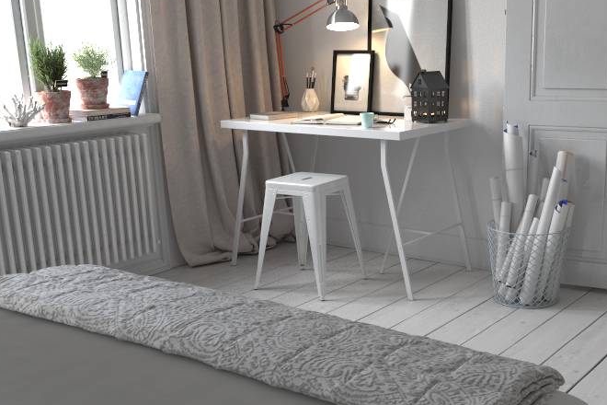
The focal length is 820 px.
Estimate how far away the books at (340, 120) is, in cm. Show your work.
Edge pixels: (293, 120), (378, 122)
True span ≈ 41.5 cm
Span in pixels = √((378 − 293)² + (122 − 120)²) = 85 px
Depth = focal length × true span / span in pixels = 820 × 41.5 / 85 = 400.4 cm
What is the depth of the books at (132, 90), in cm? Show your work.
Edge pixels: (143, 71), (131, 116)
True span ≈ 22.9 cm
Span in pixels = √((143 − 131)² + (116 − 71)²) = 47 px
Depth = focal length × true span / span in pixels = 820 × 22.9 / 47 = 399.5 cm
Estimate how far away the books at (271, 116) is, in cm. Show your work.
Edge pixels: (249, 117), (299, 113)
True span ≈ 26.0 cm
Span in pixels = √((299 − 249)² + (117 − 113)²) = 50 px
Depth = focal length × true span / span in pixels = 820 × 26.0 / 50 = 426.4 cm
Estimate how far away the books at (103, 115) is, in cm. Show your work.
Edge pixels: (69, 116), (130, 113)
True span ≈ 28.8 cm
Span in pixels = √((130 − 69)² + (116 − 113)²) = 61 px
Depth = focal length × true span / span in pixels = 820 × 28.8 / 61 = 387.1 cm
